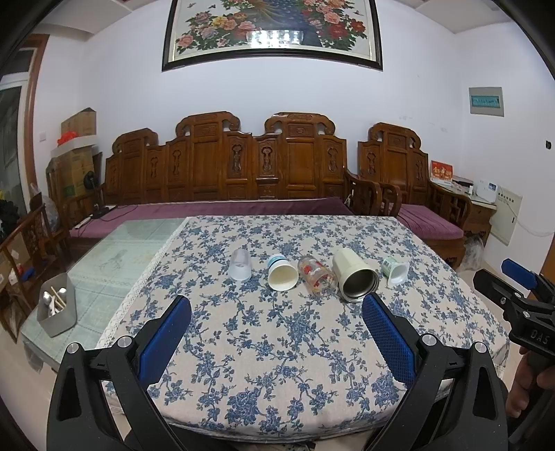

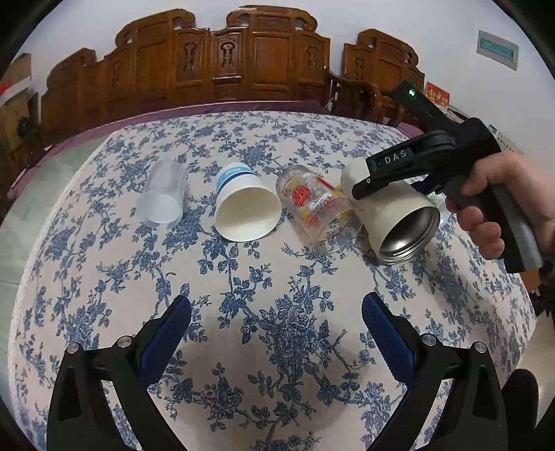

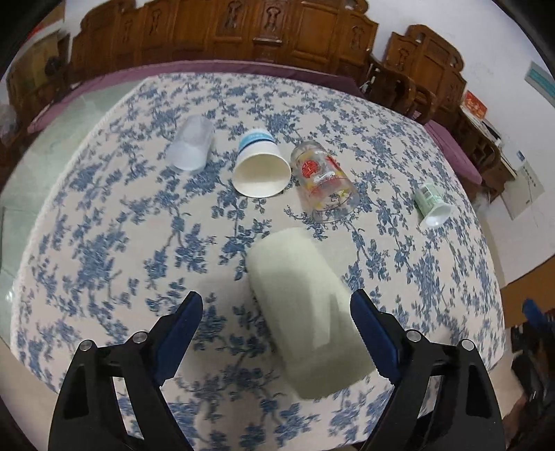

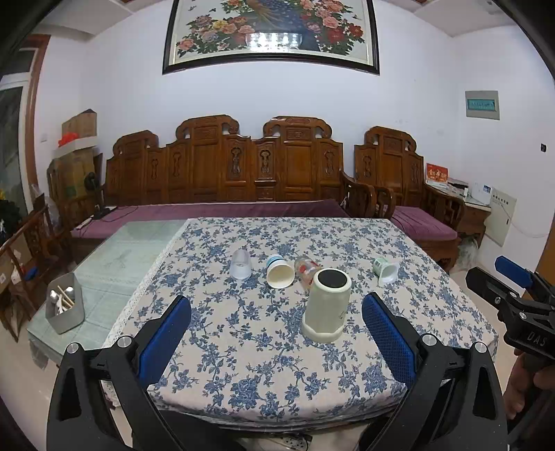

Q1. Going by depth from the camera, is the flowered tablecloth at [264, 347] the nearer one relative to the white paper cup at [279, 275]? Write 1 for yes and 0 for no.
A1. 1

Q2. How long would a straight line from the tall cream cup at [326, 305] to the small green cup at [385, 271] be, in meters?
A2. My estimate is 0.30 m.

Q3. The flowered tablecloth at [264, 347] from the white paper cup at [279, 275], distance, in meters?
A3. Around 0.20 m.

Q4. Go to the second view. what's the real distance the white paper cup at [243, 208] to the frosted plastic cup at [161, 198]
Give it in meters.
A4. Just about 0.11 m.

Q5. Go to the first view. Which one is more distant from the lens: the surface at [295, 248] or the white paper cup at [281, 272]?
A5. The surface at [295, 248] is deeper.

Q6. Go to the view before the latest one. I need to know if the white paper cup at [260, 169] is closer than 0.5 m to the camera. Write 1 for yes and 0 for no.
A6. 1

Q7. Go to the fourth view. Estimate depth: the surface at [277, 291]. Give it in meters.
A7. Roughly 0.53 m from the viewpoint.

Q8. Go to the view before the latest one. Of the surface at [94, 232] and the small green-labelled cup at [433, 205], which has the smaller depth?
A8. The surface at [94, 232] is nearer the lens.

